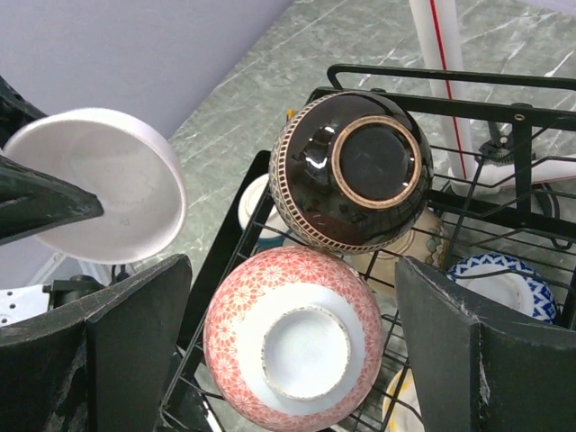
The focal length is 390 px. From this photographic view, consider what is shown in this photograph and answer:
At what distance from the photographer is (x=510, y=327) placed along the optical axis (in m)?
0.074

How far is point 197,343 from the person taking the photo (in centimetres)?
27.5

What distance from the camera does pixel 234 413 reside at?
507 millimetres

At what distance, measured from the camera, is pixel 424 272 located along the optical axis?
0.116 metres

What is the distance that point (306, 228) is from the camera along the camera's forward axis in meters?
0.243

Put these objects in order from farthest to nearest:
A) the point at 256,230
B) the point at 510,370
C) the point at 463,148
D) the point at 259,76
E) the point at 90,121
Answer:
the point at 259,76
the point at 463,148
the point at 256,230
the point at 90,121
the point at 510,370

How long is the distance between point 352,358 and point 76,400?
0.510 ft

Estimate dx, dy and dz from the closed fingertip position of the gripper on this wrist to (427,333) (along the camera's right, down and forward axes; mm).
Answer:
(36, 14, -44)

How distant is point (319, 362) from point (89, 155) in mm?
192

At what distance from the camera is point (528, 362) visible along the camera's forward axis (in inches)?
2.23

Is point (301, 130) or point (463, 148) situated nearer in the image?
point (301, 130)

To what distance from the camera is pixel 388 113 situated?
0.228 metres

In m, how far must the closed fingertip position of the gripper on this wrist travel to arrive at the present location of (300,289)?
0.069

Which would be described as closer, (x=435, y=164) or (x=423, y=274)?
(x=423, y=274)

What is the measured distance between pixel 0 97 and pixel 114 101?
1.549ft

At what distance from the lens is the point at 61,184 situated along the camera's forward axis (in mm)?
240

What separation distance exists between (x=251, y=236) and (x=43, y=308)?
1.203 ft

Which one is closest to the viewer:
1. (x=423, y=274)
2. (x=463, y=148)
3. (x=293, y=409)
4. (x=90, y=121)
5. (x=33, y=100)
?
(x=423, y=274)

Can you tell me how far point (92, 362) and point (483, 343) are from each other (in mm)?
79

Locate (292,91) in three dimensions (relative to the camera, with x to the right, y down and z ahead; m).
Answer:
(0.009, -0.216, 0.677)

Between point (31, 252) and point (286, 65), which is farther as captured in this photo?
point (31, 252)

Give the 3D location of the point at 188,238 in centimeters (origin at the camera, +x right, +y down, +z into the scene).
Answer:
(-16.5, 3.8, 66.3)

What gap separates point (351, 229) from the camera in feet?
0.764

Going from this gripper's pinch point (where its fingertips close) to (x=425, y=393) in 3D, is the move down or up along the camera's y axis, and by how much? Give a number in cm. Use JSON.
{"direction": "down", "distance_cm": 3.2}

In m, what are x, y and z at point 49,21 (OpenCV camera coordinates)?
(-0.353, -0.288, 0.589)

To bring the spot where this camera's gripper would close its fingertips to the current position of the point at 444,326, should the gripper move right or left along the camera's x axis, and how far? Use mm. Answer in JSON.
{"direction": "right", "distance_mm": 36}

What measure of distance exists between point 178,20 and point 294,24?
0.213 metres
